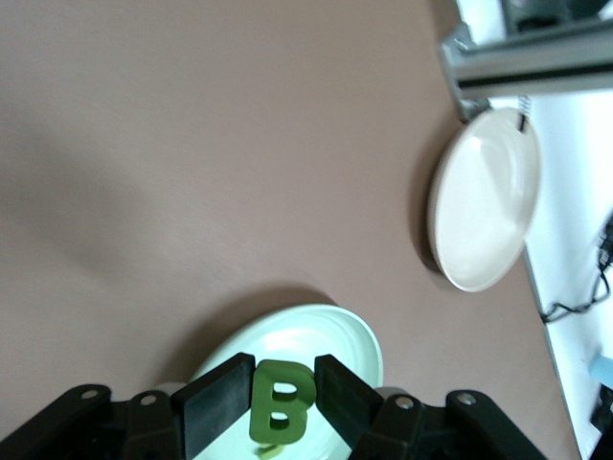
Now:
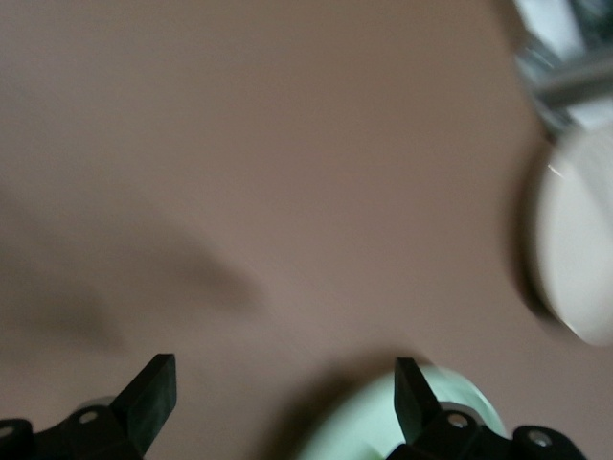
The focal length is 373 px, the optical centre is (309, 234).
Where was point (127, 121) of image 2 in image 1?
[103, 94]
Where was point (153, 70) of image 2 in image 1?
[129, 49]
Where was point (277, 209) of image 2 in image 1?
[231, 182]
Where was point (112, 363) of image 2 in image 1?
[77, 298]
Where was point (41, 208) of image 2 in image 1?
[21, 164]
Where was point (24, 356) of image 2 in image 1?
[2, 286]
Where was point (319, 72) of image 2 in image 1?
[282, 63]
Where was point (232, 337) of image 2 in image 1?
[182, 286]
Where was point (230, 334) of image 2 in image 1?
[180, 284]
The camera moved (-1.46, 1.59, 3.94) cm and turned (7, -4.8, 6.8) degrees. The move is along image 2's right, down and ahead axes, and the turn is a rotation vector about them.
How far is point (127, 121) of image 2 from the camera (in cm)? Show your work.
In image 1: (103, 94)
Lens distortion: small
Corrected for the turn = (103, 94) rotated by (-7, 4.8, -6.8) degrees = (137, 170)
Parallax in y = 170 - 121 = 49 px
Pixels from centre = 170 - 234 = -64 px
Depth = (focal length · move down - pixels from centre · move ahead) / parallax = (373 · 1.59 - (-64) · 3.94) / 49 = (593.07 - (-252.16)) / 49 = 845.23 / 49 = 17.2 cm
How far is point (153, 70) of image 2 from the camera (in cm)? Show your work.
In image 1: (129, 49)
Lens distortion: small
Corrected for the turn = (129, 49) rotated by (-7, 4.8, -6.8) degrees = (157, 127)
Parallax in y = 127 - 70 = 57 px
Pixels from centre = 127 - 234 = -107 px
Depth = (focal length · move down - pixels from centre · move ahead) / parallax = (373 · 1.59 - (-107) · 3.94) / 57 = (593.07 - (-421.58)) / 57 = 1014.65 / 57 = 17.8 cm
